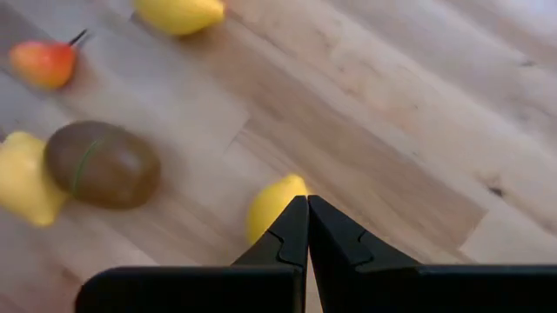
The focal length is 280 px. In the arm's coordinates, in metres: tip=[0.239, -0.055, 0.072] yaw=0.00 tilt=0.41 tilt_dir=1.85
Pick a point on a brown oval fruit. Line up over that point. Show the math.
Brown oval fruit: at (103, 163)
Spot straight below the gripper: (315, 188)
Offset right in the image ≈ -0.121 m
Offset up in the image ≈ 0.016 m
Image right, in the arm's axes = (cos(yaw), sin(yaw)) = (cos(0.00), sin(0.00)) = (1.000, 0.000)
Image up, in the arm's axes = (-sin(yaw), cos(yaw)) = (0.000, 1.000)
Move = offset right × image right + offset up × image up = -0.121 × (1.000, 0.000) + 0.016 × (0.000, 1.000) = (-0.121, 0.016) m
Goal = tip + move = (0.239, -0.055) + (-0.121, 0.016) = (0.118, -0.039) m
Length of the move = √((-0.121)² + 0.016²) = 0.122 m
Already lined up (within 0.02 m)? 0.122 ≥ 0.02, so no
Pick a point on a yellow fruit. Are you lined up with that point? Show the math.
Yellow fruit: at (271, 201)
Spot straight below the gripper: (315, 188)
Offset right in the image ≈ -0.025 m
Offset up in the image ≈ -0.006 m
Image right, in the arm's axes = (cos(yaw), sin(yaw)) = (cos(0.00), sin(0.00)) = (1.000, 0.000)
Image up, in the arm's axes = (-sin(yaw), cos(yaw)) = (0.000, 1.000)
Move = offset right × image right + offset up × image up = -0.025 × (1.000, 0.000) + (-0.006) × (0.000, 1.000) = (-0.025, -0.006) m
Goal = tip + move = (0.239, -0.055) + (-0.025, -0.006) = (0.214, -0.061) m
Length of the move = √((-0.025)² + (-0.006)²) = 0.026 m
Lined up (within 0.02 m)? 0.026 ≥ 0.02, so no
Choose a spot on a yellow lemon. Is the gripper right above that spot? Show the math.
Yellow lemon: at (33, 198)
Spot straight below the gripper: (315, 188)
Offset right in the image ≈ -0.174 m
Offset up in the image ≈ -0.006 m
Image right, in the arm's axes = (cos(yaw), sin(yaw)) = (cos(0.00), sin(0.00)) = (1.000, 0.000)
Image up, in the arm's axes = (-sin(yaw), cos(yaw)) = (0.000, 1.000)
Move = offset right × image right + offset up × image up = -0.174 × (1.000, 0.000) + (-0.006) × (0.000, 1.000) = (-0.174, -0.006) m
Goal = tip + move = (0.239, -0.055) + (-0.174, -0.006) = (0.065, -0.061) m
Length of the move = √((-0.174)² + (-0.006)²) = 0.174 m
Lined up (within 0.02 m)? 0.174 ≥ 0.02, so no
